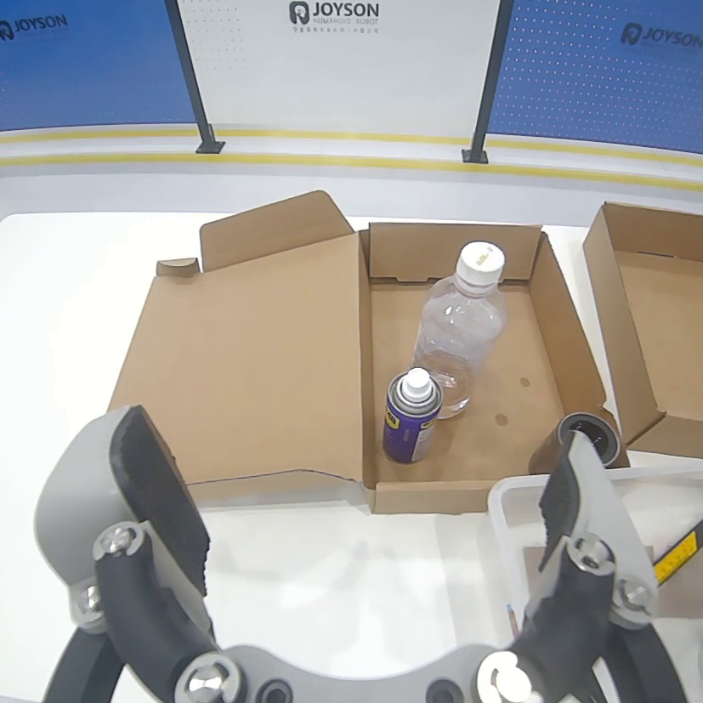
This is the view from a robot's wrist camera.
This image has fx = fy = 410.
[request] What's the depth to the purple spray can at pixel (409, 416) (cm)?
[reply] 31.9 cm
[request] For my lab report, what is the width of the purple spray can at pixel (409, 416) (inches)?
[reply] 1.6 in
